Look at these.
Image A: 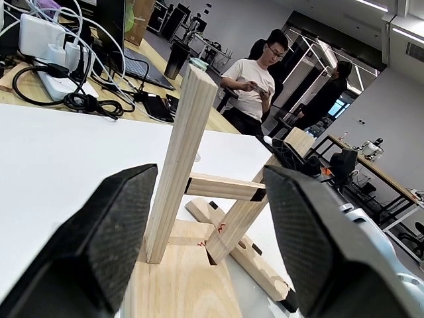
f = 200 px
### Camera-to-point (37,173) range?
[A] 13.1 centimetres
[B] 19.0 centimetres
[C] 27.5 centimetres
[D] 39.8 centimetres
[C] 27.5 centimetres

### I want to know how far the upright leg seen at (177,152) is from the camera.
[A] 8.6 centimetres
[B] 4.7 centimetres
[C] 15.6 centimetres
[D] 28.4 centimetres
[C] 15.6 centimetres

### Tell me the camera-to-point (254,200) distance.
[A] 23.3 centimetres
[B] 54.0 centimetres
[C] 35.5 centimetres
[A] 23.3 centimetres

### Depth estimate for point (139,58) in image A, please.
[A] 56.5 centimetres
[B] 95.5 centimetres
[B] 95.5 centimetres

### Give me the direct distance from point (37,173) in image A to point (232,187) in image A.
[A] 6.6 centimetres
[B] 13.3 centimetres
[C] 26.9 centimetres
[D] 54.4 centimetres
[C] 26.9 centimetres

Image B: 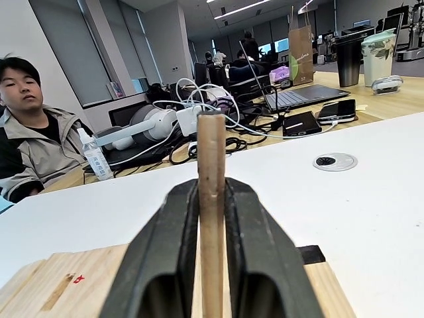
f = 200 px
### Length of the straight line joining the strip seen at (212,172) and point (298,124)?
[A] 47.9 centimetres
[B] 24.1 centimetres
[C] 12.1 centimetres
[A] 47.9 centimetres

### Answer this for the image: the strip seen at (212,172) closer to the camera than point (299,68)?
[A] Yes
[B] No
[A] Yes

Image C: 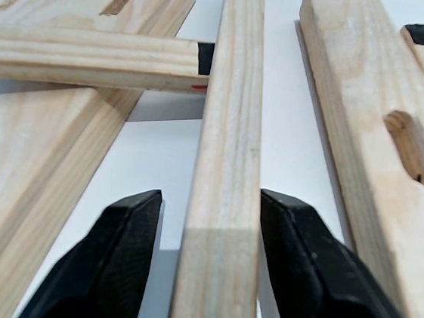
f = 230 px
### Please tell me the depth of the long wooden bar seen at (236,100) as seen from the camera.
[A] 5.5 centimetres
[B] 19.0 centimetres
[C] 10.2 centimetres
[C] 10.2 centimetres

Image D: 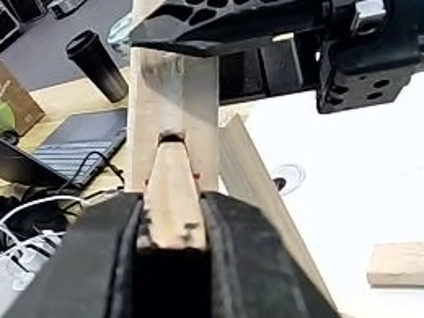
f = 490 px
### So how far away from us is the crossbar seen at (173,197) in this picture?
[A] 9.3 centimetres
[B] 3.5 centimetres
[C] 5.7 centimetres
[A] 9.3 centimetres

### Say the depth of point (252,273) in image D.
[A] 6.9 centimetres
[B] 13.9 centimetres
[A] 6.9 centimetres

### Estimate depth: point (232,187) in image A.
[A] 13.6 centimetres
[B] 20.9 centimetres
[B] 20.9 centimetres

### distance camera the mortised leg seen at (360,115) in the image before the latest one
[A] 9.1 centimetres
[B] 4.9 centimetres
[A] 9.1 centimetres

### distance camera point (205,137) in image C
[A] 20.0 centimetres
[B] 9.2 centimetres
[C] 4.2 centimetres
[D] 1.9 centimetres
[B] 9.2 centimetres

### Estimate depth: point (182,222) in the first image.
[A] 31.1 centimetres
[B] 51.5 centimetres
[A] 31.1 centimetres

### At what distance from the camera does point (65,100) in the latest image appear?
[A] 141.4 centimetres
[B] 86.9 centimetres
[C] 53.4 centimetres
[A] 141.4 centimetres

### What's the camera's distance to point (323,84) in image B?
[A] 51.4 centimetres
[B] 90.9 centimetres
[B] 90.9 centimetres

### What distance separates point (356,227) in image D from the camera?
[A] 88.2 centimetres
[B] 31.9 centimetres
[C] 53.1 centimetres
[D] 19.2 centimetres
[C] 53.1 centimetres

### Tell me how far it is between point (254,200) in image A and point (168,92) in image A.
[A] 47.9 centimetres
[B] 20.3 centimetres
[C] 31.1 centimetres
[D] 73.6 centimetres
[D] 73.6 centimetres

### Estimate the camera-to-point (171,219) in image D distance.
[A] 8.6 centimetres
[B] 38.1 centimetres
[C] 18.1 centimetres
[A] 8.6 centimetres

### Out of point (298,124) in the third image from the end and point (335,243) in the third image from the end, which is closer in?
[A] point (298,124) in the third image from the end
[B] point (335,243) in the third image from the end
[B] point (335,243) in the third image from the end

